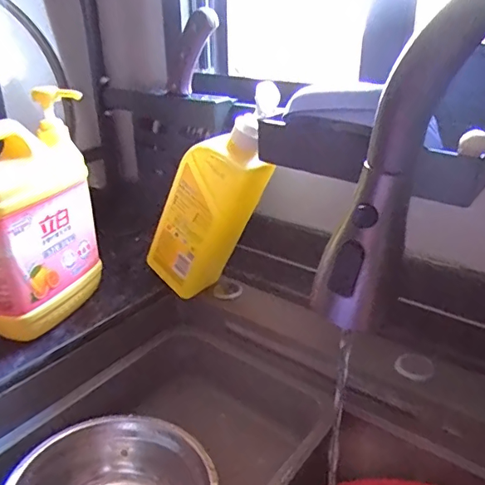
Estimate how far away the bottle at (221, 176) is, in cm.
52.2
